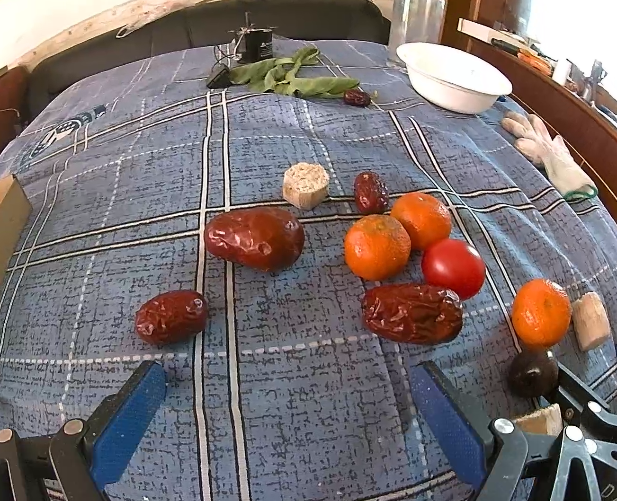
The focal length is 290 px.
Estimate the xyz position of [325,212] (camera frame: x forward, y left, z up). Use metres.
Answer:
(0.166, -0.010, 0.022)

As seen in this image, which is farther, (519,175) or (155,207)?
(519,175)

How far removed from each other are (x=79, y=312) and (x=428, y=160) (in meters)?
0.25

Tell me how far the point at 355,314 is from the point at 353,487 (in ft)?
0.24

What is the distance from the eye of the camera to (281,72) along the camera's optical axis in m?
0.30

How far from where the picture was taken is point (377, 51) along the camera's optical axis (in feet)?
1.43

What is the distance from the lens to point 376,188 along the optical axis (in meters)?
0.16

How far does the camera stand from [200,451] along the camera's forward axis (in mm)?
84

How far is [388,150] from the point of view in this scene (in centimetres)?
21.5

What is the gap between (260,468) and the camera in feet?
0.27

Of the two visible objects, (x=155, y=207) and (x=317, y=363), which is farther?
(x=155, y=207)

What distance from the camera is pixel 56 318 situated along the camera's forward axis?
11.1 centimetres

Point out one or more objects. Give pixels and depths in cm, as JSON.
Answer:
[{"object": "blue plaid cloth", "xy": [271, 159], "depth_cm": 19.3}, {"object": "red tomato", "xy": [454, 268], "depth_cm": 11.8}]

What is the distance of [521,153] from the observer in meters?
0.24

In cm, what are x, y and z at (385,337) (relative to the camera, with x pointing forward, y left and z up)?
(11.2, -3.1, -3.4)

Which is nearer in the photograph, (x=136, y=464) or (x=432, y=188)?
(x=136, y=464)

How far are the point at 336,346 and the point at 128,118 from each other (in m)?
0.30

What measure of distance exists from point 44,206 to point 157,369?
7.75 inches
